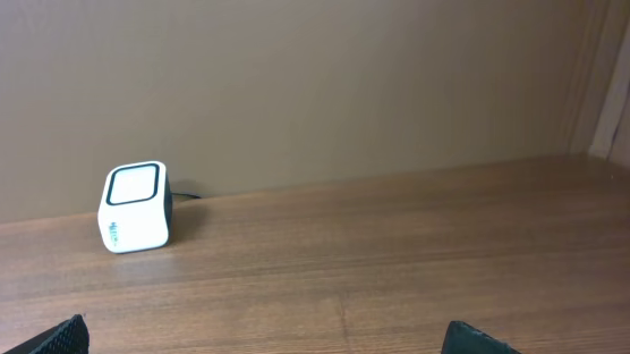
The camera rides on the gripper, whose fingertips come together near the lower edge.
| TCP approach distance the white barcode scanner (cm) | 37.1 |
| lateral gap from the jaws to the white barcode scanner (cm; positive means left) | 17.4 |
